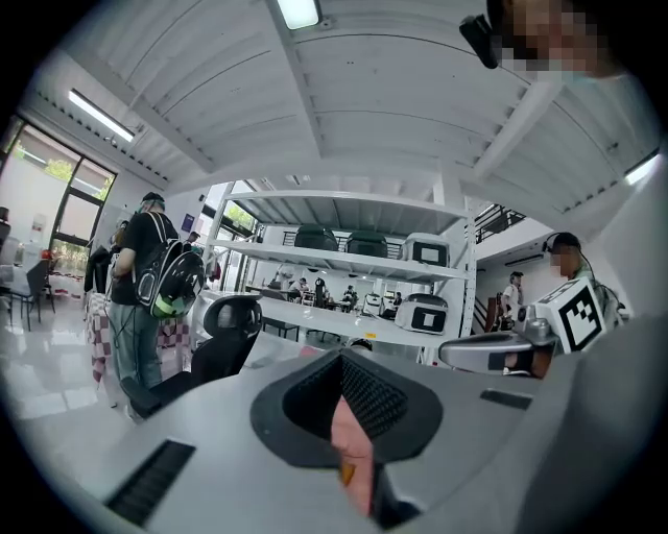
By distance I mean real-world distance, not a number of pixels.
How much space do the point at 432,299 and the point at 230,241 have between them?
1.533 meters

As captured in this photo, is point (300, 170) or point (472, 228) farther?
point (300, 170)

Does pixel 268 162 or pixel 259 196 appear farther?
pixel 268 162

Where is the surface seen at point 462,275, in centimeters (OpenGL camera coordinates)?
(76.7, -4.5, -81.1)

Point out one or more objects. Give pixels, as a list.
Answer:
- orange cushion (344, 475)

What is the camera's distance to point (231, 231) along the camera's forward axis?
499.2 centimetres

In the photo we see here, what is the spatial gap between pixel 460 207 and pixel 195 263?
223.1 cm

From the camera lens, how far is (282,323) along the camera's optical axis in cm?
166.1

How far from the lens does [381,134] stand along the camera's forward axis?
1.358 m

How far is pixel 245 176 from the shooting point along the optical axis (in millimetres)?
2002

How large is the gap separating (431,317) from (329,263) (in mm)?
857

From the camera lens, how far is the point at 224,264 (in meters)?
4.735

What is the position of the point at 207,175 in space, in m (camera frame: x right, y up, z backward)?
(-2.229, 1.603, -2.028)

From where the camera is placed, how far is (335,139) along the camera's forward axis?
1526 millimetres

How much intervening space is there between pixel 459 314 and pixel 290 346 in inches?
61.02

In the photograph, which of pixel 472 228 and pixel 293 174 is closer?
pixel 472 228

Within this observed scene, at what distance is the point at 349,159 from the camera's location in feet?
5.351

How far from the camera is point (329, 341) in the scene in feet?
8.926
